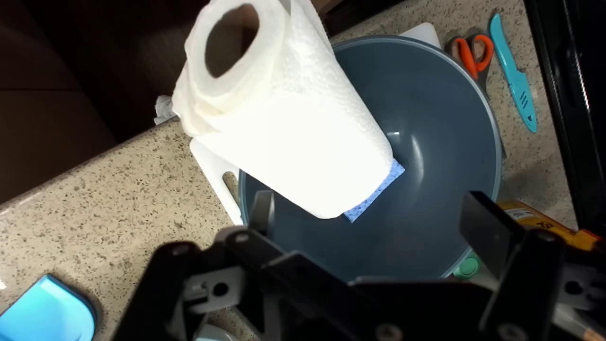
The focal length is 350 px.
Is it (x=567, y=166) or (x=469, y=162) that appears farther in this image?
(x=567, y=166)

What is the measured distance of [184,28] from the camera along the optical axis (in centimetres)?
115.6

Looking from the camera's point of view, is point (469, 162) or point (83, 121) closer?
point (469, 162)

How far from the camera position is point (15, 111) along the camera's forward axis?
662mm

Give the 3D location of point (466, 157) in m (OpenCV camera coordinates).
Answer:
(0.197, -0.017, 0.425)

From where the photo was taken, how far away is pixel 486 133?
39.2 centimetres

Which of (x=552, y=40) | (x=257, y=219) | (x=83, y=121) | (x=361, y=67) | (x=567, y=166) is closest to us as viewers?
(x=257, y=219)

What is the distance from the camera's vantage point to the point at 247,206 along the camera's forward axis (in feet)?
1.121

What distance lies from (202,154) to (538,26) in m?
0.513

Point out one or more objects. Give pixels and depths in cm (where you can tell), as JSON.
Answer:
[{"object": "dark bowl", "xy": [445, 133], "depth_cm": 43.5}, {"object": "kitchen paper", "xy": [285, 105]}, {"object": "speckled stone bench", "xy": [76, 228], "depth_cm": 43.1}]

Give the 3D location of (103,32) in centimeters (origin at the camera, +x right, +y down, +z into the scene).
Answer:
(-63.5, -43.7, 109.6)

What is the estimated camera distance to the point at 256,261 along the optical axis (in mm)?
103

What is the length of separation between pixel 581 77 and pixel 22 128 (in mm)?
946

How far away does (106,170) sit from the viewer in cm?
42.6

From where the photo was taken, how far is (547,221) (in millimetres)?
493

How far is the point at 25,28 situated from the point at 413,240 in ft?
3.559

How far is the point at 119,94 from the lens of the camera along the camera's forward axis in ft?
3.757

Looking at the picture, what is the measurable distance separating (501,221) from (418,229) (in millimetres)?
342
